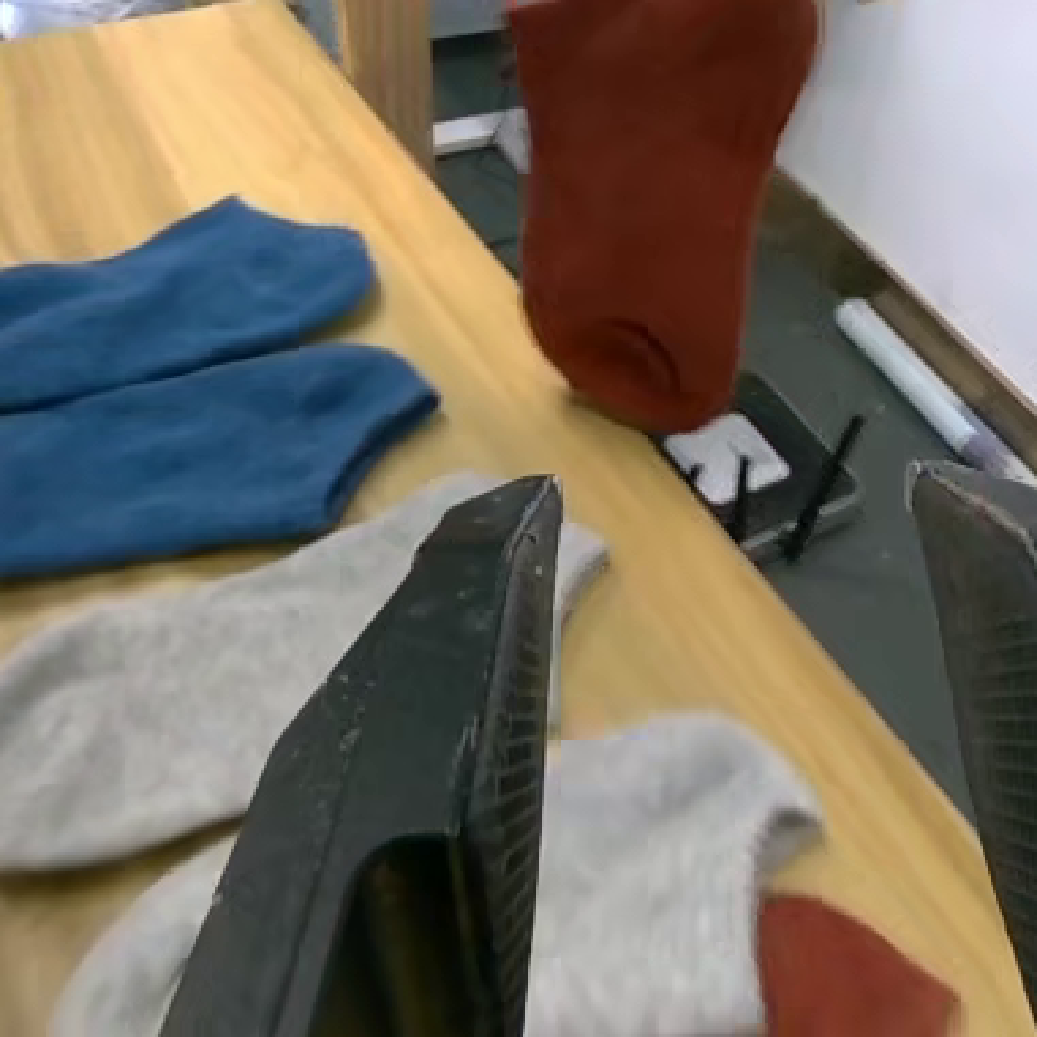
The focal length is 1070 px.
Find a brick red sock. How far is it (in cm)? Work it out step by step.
Position in the image: (839, 989)
Edge pixels: (760, 970), (921, 970)
Size in pixels = 921 - 760 = 161 px
Real size ≈ 4.5 cm
Distance = focal length · real size / size in pixels = 1070 · 4.5 / 161 = 29.9 cm
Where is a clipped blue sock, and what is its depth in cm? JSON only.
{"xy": [232, 453], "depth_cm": 41.1}
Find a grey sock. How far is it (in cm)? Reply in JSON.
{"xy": [123, 733], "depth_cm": 33.5}
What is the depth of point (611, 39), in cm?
33.2
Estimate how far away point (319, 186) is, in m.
0.562
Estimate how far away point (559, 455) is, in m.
0.434
